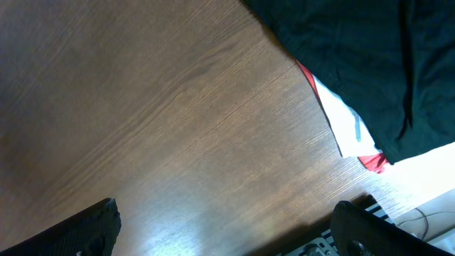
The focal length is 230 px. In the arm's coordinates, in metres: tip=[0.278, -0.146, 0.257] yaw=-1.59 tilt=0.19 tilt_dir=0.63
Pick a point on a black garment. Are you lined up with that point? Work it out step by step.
Black garment: at (356, 57)
Where the gripper would land: (246, 101)
Error right in the picture ≈ 0.140 m
Error up in the picture ≈ 0.066 m
Picture right, in the arm's axes = (cos(yaw), sin(yaw)) = (cos(-1.59), sin(-1.59)) = (-0.019, -1.000)
Picture up, in the arm's axes = (-sin(yaw), cos(yaw)) = (1.000, -0.019)
Move = error right × picture right + error up × picture up = 0.140 × (-0.019, -1.000) + 0.066 × (1.000, -0.019) = (0.063, -0.141) m
New position = tip + move = (0.278, -0.146) + (0.063, -0.141) = (0.341, -0.287) m
Distance to move = √(0.063² + (-0.141)²) = 0.154 m
Lined up (within 0.02 m)? 0.154 ≥ 0.02, so no
